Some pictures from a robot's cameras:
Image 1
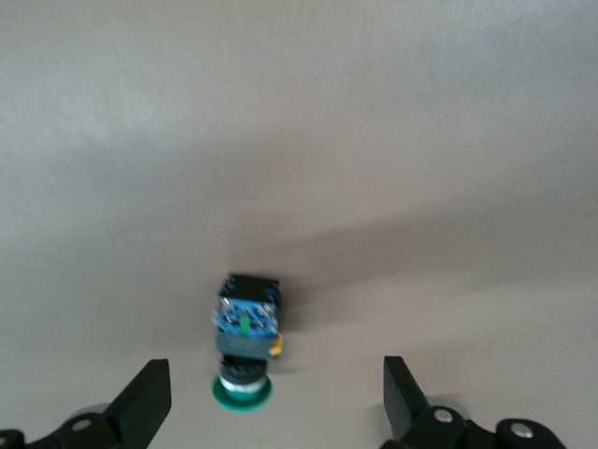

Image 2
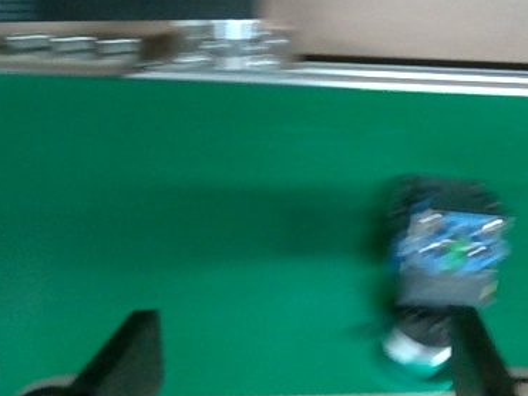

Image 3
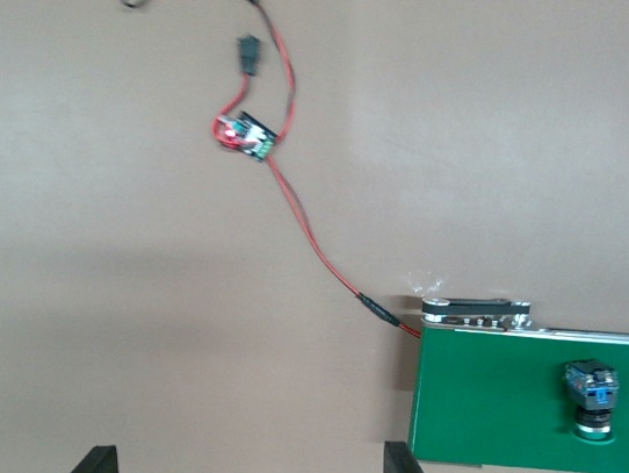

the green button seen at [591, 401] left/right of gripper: Right
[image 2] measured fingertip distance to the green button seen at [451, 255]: 71 mm
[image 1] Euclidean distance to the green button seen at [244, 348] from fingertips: 51 mm
